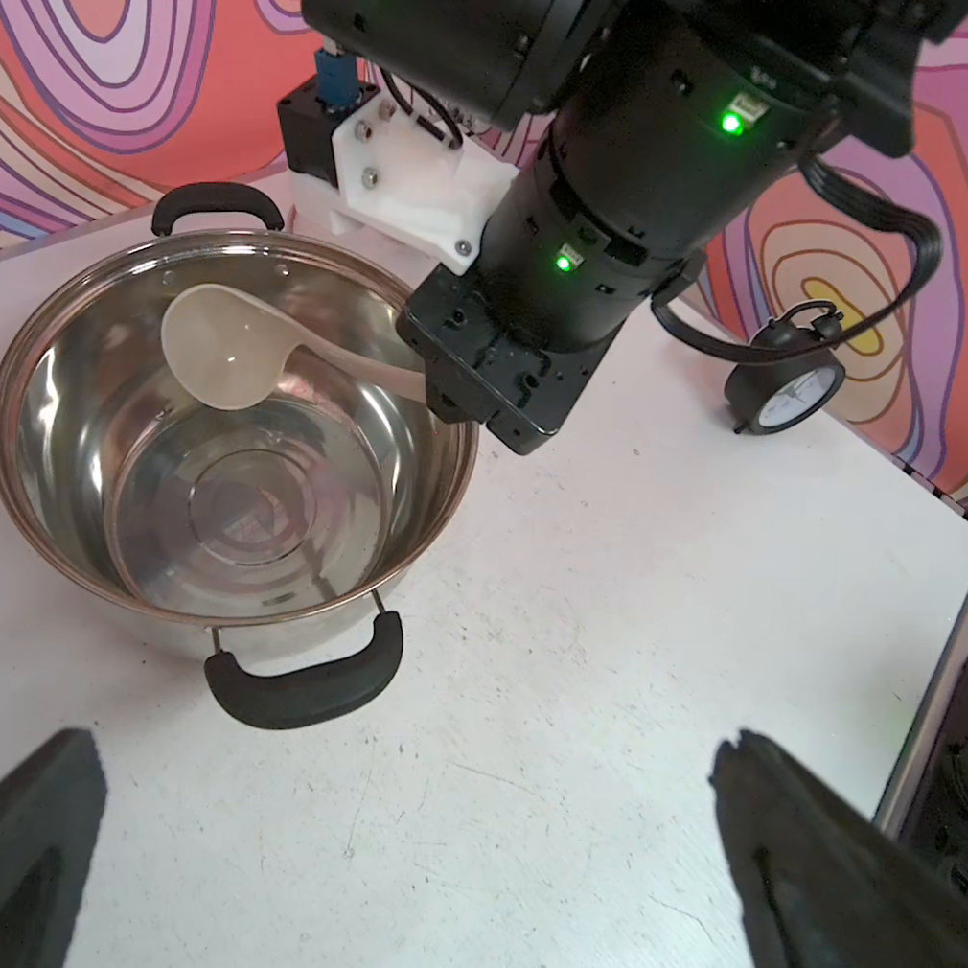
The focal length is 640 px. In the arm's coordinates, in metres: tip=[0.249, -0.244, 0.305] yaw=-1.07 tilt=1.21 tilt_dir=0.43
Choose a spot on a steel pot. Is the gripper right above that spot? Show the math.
Steel pot: pixel (56, 439)
Spot straight below the gripper: (299, 945)
Gap right in the image: about -0.162 m
Gap up in the image: about 0.199 m
Image right, in the arm's axes = (cos(yaw), sin(yaw)) = (cos(-1.07), sin(-1.07)) = (0.480, -0.877)
Image up, in the arm's axes = (-sin(yaw), cos(yaw)) = (0.877, 0.480)
Move = gap right * image right + gap up * image up = -0.162 * (0.480, -0.877) + 0.199 * (0.877, 0.480) = (0.097, 0.238) m
Target = tip + move = (0.249, -0.244) + (0.097, 0.238) = (0.346, -0.006) m
Distance to move = sqrt(0.097^2 + 0.238^2) = 0.257 m
Lined up (within 0.02 m)? 0.257 >= 0.02, so no
